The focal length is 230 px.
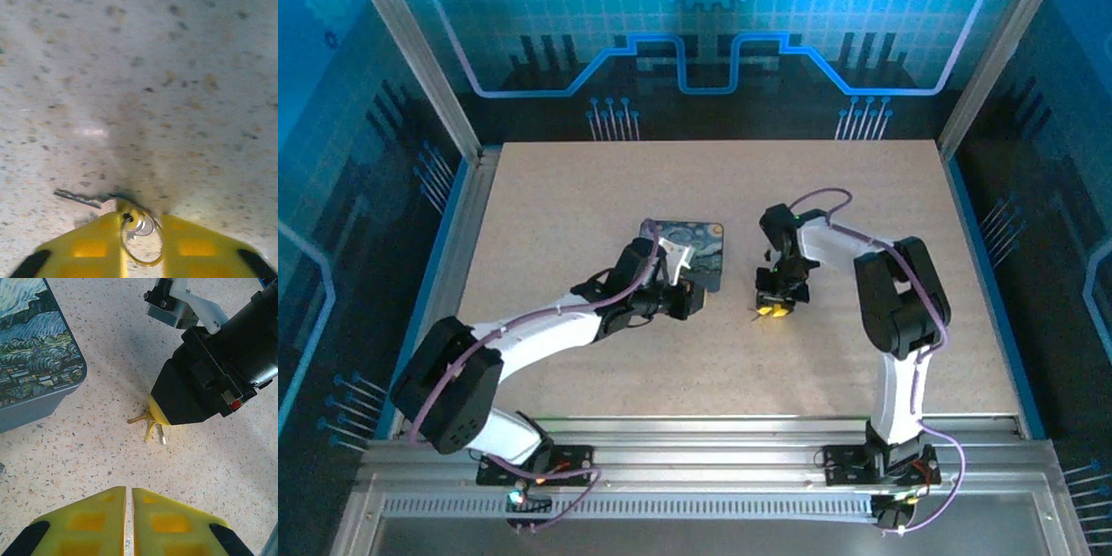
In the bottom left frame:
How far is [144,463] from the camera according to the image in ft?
0.752

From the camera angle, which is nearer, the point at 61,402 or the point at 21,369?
the point at 21,369

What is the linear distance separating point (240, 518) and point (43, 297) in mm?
307

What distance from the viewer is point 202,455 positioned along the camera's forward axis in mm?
276

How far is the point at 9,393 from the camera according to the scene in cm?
10.9

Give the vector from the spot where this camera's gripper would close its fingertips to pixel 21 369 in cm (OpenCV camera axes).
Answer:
(-5.8, -5.9, 2.2)

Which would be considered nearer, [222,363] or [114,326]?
[222,363]

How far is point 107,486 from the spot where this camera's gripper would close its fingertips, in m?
0.114

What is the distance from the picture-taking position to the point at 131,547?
198mm

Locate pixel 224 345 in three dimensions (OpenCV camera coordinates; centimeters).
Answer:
(6.3, -5.3, 16.9)

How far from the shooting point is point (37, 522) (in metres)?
0.061

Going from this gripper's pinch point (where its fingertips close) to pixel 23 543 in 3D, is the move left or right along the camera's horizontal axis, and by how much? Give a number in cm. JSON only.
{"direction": "left", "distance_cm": 2.4}

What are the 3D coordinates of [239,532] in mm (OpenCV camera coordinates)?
(121, 138, 276)

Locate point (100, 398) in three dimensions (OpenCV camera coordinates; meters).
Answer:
(-0.038, -0.019, 0.221)

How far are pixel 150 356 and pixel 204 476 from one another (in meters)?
0.156

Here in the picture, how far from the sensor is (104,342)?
24.3 centimetres

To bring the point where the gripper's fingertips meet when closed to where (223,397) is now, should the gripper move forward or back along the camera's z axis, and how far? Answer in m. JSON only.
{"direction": "forward", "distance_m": 0.069}

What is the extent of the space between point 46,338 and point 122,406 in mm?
118

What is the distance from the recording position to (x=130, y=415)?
0.772 ft

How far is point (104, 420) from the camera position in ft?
0.713

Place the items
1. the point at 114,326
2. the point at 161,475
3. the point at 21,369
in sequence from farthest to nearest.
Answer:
the point at 114,326 > the point at 161,475 > the point at 21,369

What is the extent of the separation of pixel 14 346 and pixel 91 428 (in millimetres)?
106

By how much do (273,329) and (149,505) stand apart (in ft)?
0.459

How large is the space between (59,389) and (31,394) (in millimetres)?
15

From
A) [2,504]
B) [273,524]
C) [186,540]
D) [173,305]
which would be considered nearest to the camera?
[186,540]

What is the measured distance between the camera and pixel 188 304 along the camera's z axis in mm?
179

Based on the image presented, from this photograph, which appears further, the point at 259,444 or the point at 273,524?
the point at 259,444
